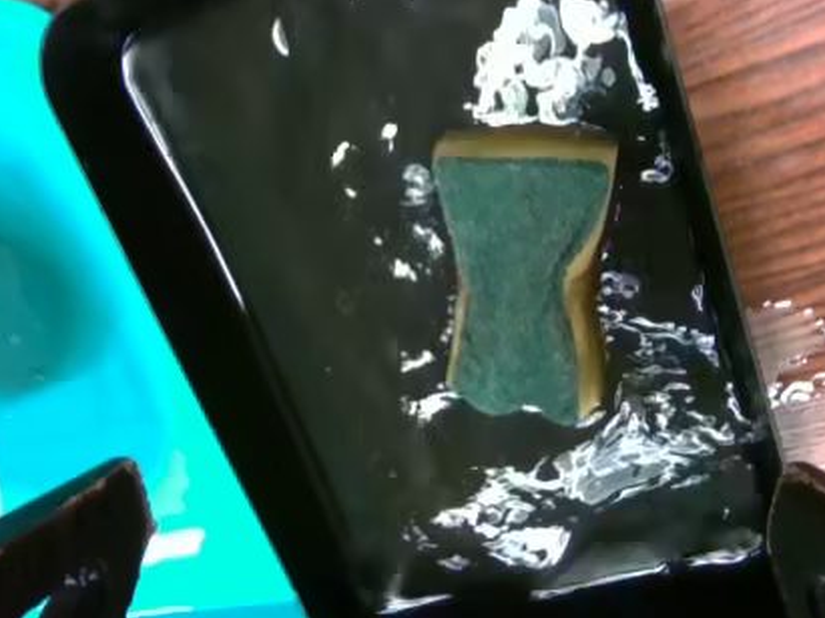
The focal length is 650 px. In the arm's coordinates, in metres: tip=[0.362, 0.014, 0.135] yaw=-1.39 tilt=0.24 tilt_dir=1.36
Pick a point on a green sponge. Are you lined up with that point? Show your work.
Green sponge: at (522, 177)
Going straight down, the gripper lands at: (539, 255)
Error right in the image: about -0.006 m
Error up in the image: about 0.023 m
Image right, in the arm's axes = (cos(yaw), sin(yaw)) = (cos(-1.39), sin(-1.39)) = (0.180, -0.984)
Image up, in the arm's axes = (-sin(yaw), cos(yaw)) = (0.984, 0.180)
Move = error right * image right + error up * image up = -0.006 * (0.180, -0.984) + 0.023 * (0.984, 0.180) = (0.022, 0.010) m
Target = tip + move = (0.362, 0.014) + (0.022, 0.010) = (0.384, 0.024) m
Distance to move = sqrt(0.022^2 + 0.010^2) = 0.024 m
Lined up (within 0.02 m)? 0.024 >= 0.02, so no
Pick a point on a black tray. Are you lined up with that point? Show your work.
Black tray: at (183, 77)
Going straight down, the gripper lands at: (539, 255)
Error right in the image: about -0.134 m
Error up in the image: about 0.048 m
Image right, in the arm's axes = (cos(yaw), sin(yaw)) = (cos(-1.39), sin(-1.39)) = (0.180, -0.984)
Image up, in the arm's axes = (-sin(yaw), cos(yaw)) = (0.984, 0.180)
Move = error right * image right + error up * image up = -0.134 * (0.180, -0.984) + 0.048 * (0.984, 0.180) = (0.023, 0.140) m
Target = tip + move = (0.362, 0.014) + (0.023, 0.140) = (0.385, 0.154) m
Distance to move = sqrt(0.023^2 + 0.140^2) = 0.142 m
Lined up (within 0.02 m)? 0.142 >= 0.02, so no
